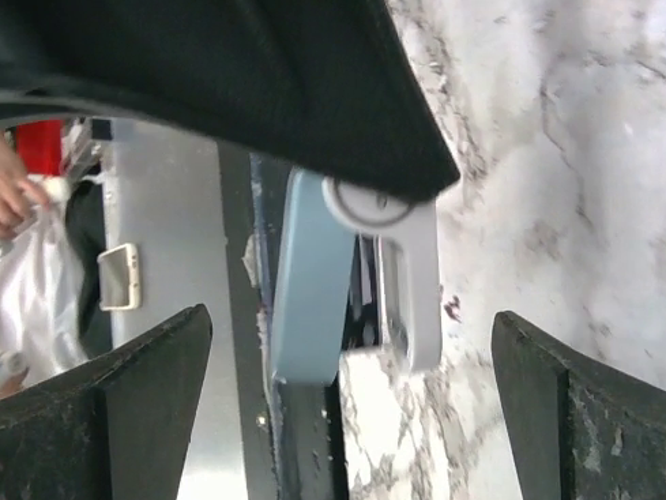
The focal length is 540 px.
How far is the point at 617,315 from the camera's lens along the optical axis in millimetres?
162

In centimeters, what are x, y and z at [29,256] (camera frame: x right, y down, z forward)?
(-56.8, 1.3, 103.2)

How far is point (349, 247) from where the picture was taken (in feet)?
0.41

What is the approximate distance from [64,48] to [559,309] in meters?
0.16

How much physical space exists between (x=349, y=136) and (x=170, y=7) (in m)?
0.04

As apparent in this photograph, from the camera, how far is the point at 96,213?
934 millimetres

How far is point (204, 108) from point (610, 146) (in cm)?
12.5

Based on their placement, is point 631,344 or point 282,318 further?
point 631,344

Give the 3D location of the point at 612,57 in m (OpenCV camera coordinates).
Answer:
(0.087, -0.060, 0.160)

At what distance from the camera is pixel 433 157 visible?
0.384 feet

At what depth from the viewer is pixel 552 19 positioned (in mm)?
177

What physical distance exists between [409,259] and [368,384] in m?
0.17

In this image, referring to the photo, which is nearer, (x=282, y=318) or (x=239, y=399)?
(x=282, y=318)

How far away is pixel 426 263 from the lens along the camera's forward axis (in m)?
0.12

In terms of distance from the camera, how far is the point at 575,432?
8.5 centimetres

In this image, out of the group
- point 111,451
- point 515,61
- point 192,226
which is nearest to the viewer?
point 111,451

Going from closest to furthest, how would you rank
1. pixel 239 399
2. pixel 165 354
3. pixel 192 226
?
pixel 165 354, pixel 239 399, pixel 192 226

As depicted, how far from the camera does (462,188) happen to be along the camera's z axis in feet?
0.71

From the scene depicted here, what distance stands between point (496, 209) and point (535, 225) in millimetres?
19

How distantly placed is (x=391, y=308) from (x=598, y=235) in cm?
7.8

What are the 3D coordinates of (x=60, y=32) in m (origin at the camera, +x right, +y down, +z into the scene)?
(-0.048, -0.039, 0.098)

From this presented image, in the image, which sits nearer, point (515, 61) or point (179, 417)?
point (179, 417)

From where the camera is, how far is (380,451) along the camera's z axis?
26.9cm
